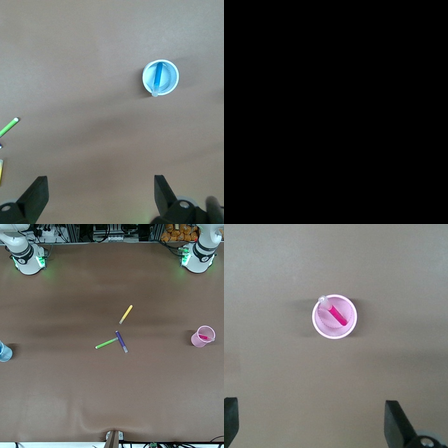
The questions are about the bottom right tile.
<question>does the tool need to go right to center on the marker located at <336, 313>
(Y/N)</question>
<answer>Y.</answer>
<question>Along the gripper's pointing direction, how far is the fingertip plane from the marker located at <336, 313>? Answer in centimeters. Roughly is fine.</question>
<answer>Approx. 38 cm.</answer>
